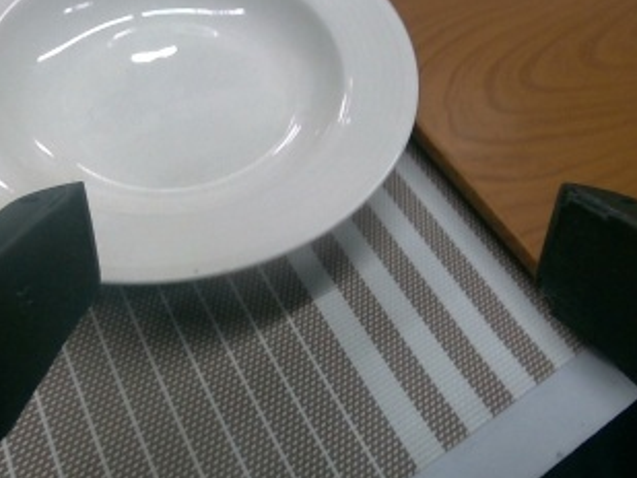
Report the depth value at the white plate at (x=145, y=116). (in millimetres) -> approximately 196 mm
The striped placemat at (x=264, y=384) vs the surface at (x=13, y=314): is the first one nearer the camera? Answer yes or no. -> no
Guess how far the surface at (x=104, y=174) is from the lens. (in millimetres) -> approximately 180 mm
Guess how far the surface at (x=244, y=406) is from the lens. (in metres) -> approximately 0.15 m
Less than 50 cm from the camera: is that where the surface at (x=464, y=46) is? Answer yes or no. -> yes
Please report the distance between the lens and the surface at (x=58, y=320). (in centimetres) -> approximately 7 cm
